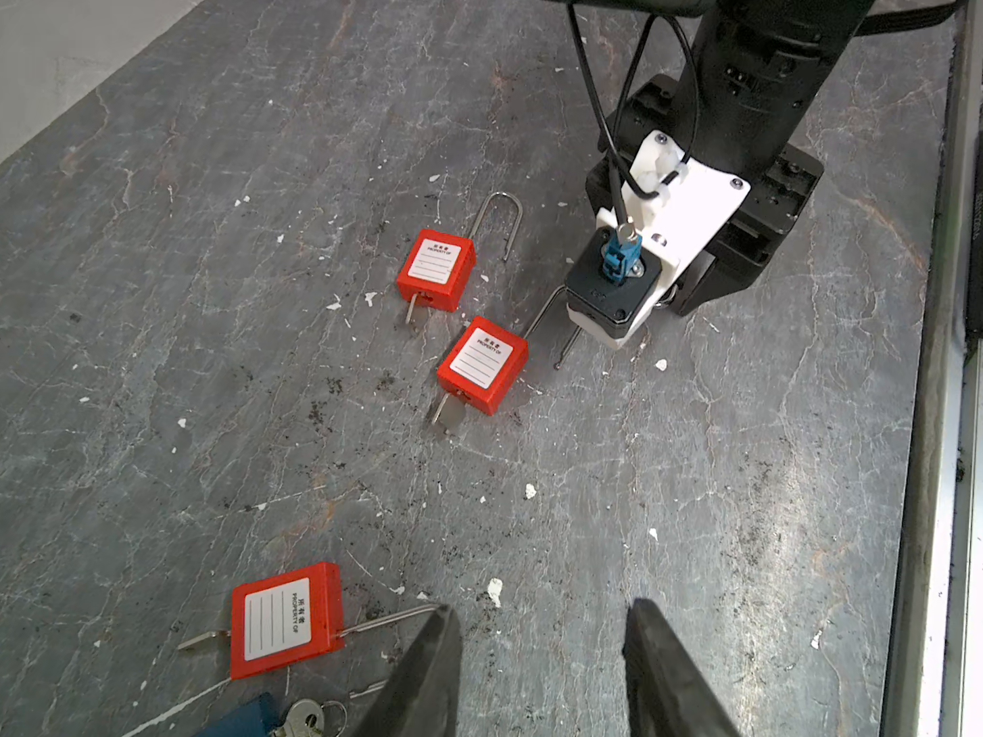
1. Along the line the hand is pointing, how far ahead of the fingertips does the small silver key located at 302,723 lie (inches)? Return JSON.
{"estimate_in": 2.4}
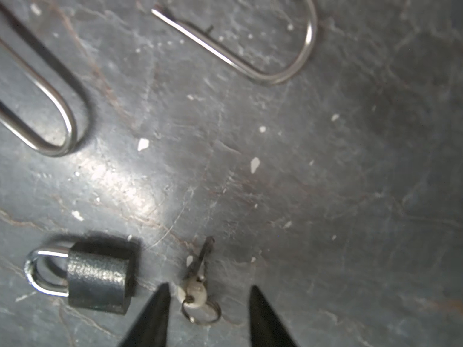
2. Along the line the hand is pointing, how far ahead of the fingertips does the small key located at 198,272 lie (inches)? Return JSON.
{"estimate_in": 0.5}
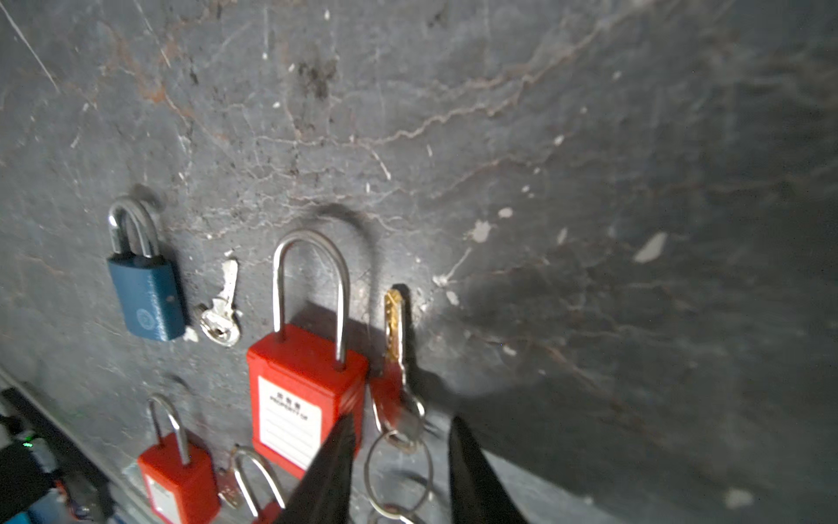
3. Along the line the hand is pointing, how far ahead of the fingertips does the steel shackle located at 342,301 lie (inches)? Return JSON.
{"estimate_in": 0.8}
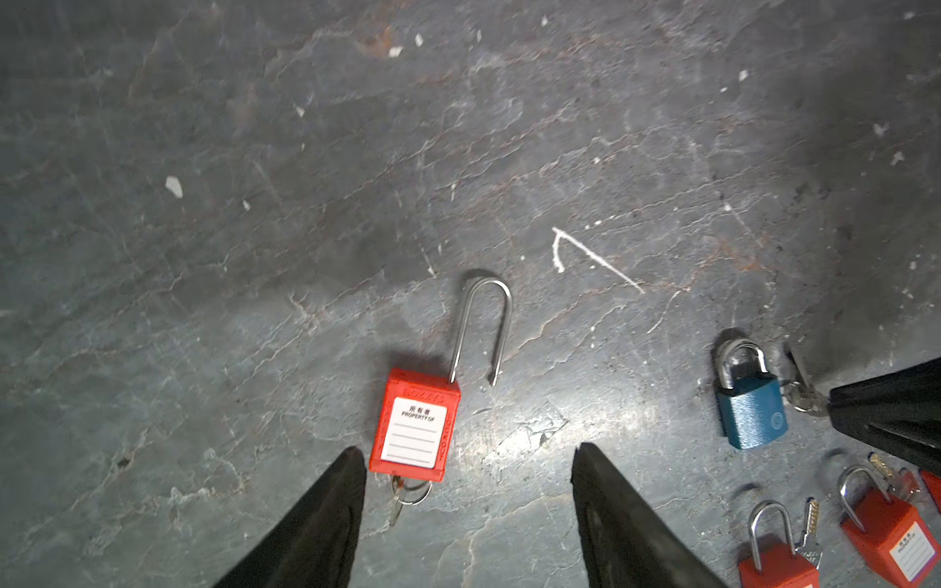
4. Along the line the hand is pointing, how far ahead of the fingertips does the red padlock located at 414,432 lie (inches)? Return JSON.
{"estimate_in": 2.2}
